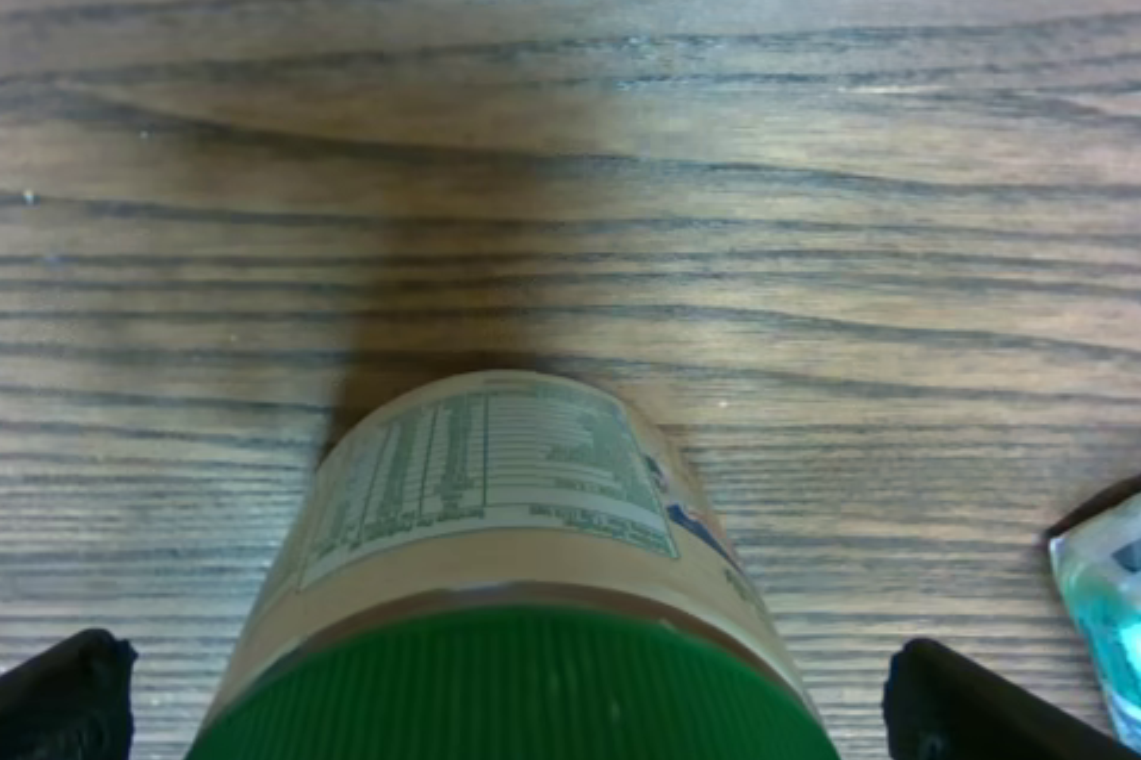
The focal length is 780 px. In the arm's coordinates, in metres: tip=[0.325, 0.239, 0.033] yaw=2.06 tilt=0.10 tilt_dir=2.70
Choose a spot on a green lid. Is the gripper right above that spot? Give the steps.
Green lid: pixel (496, 713)
Going straight down, the gripper lands at: (511, 514)
Offset right in the image ~ -0.004 m
Offset up in the image ~ 0.022 m (measured parallel to the ground, though from here the point appears below the landing spot)
Image right, in the arm's axes = (cos(yaw), sin(yaw)) = (cos(2.06), sin(2.06)) = (-0.470, 0.883)
Image up, in the arm's axes = (-sin(yaw), cos(yaw)) = (-0.883, -0.470)
Move = offset right * image right + offset up * image up = -0.004 * (-0.470, 0.883) + 0.022 * (-0.883, -0.470) = (-0.018, -0.014) m
New position = tip + move = (0.325, 0.239) + (-0.018, -0.014) = (0.307, 0.225) m
Length of the move = sqrt((-0.018)**2 + (-0.014)**2) = 0.023 m
Lined up (within 0.02 m)? 0.023 >= 0.02, so no
